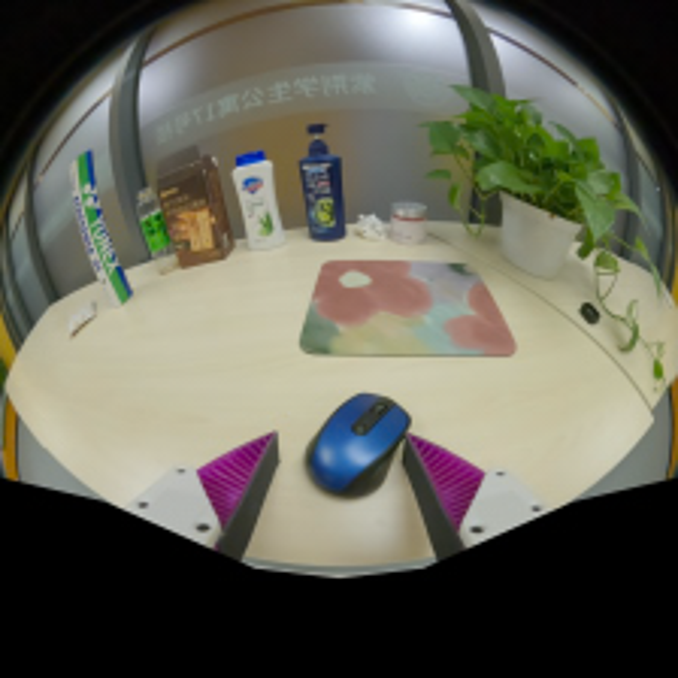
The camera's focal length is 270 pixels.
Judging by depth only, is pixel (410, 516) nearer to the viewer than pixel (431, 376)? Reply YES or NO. YES
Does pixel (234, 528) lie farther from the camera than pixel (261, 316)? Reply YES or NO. NO
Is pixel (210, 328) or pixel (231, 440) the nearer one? pixel (231, 440)
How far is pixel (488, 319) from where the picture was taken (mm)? 301 millimeters
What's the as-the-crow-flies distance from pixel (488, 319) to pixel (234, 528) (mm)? 338 millimeters
